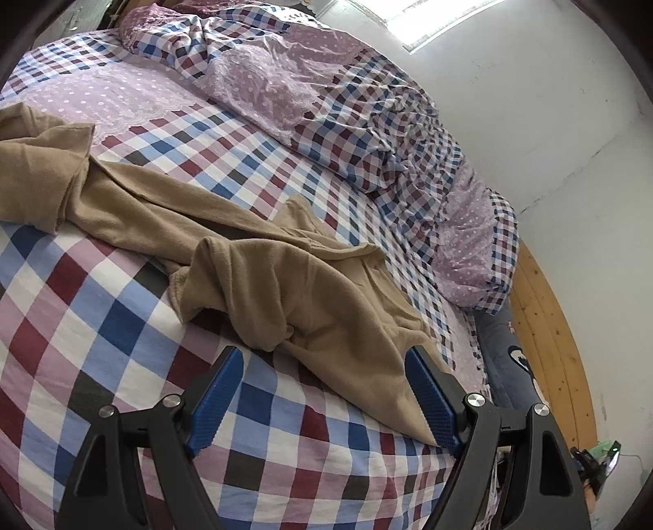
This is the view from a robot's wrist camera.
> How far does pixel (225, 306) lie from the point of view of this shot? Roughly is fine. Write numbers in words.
six inches
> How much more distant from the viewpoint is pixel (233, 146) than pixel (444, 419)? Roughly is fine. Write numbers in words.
ten inches
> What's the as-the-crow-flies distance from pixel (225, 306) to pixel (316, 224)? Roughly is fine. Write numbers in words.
eight inches
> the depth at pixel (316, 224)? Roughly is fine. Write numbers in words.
thirteen inches
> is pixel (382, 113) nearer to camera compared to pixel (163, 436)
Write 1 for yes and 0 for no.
0
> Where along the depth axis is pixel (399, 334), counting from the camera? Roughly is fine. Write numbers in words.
eleven inches
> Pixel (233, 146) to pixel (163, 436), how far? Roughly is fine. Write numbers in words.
fourteen inches
